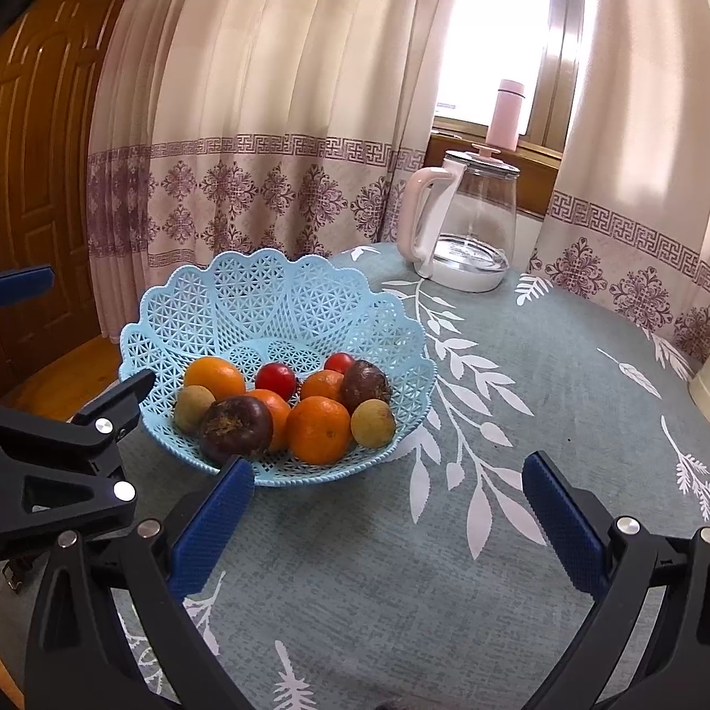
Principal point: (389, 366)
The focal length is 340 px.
pos of the pink bottle relative to cam, x right, y up, z forward, in millimetres
(241, 521, 474)
